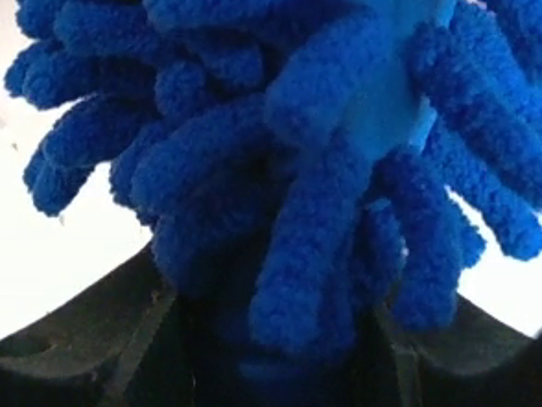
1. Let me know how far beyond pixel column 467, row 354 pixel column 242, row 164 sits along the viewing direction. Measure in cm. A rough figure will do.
2 centimetres
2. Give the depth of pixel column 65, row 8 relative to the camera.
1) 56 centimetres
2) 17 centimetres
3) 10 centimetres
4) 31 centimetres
3)
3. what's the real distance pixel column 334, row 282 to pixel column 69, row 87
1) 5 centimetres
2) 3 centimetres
1)
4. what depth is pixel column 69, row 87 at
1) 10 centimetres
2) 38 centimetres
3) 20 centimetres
1)
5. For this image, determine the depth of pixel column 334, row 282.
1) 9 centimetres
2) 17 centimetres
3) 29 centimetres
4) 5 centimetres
1)
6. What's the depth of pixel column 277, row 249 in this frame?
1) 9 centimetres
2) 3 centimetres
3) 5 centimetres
1)
